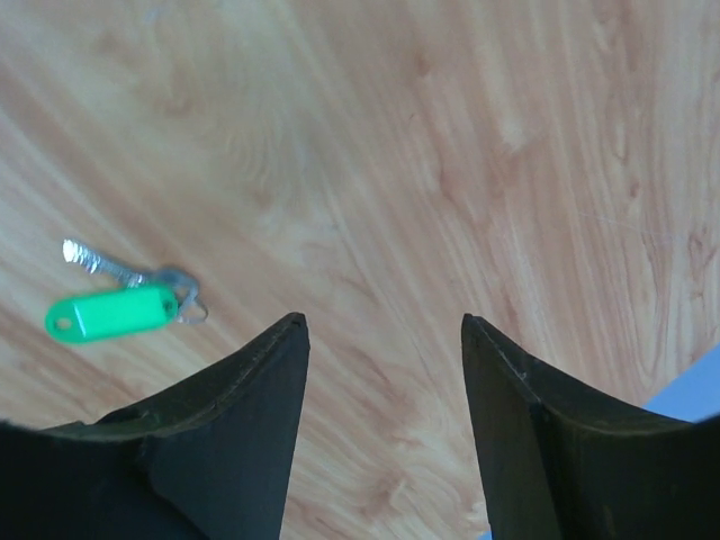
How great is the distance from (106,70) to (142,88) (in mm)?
12

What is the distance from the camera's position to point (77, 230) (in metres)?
0.185

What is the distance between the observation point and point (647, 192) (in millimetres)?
310

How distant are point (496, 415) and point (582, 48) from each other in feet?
0.698

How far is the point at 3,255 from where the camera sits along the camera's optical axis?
7.08 inches

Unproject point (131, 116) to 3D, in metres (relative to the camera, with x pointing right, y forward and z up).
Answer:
(-0.081, 0.174, 0.054)

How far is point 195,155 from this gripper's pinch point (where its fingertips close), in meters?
0.098

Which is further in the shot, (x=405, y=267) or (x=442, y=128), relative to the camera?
(x=405, y=267)

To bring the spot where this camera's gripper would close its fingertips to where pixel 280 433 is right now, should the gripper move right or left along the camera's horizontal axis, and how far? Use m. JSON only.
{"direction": "left", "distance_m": 0.021}

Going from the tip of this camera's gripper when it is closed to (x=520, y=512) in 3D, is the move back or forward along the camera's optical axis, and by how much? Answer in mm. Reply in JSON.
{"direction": "back", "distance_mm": 64}

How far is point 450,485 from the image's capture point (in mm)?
382

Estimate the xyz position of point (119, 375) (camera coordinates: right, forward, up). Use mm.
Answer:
(-107, 220, -47)

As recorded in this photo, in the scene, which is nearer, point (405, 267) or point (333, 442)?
point (405, 267)

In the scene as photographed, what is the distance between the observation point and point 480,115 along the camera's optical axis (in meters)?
0.231

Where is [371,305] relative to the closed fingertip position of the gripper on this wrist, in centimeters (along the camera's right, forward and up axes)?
(0.4, 11.0, -0.2)

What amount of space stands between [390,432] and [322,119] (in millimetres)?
209

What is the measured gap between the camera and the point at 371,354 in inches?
10.93

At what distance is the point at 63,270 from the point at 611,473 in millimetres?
199

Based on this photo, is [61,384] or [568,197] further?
[568,197]

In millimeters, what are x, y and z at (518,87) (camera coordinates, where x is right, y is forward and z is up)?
(78, 232, 90)

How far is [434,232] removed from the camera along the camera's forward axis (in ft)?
0.831

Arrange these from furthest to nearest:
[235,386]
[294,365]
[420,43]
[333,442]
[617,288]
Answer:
[617,288] > [333,442] > [420,43] > [294,365] > [235,386]

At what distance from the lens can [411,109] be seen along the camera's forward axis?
0.215 m

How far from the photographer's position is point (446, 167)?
9.34 inches

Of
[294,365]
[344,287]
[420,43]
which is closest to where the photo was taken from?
[294,365]

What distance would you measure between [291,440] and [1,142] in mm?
138

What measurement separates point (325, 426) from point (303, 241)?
0.126 metres
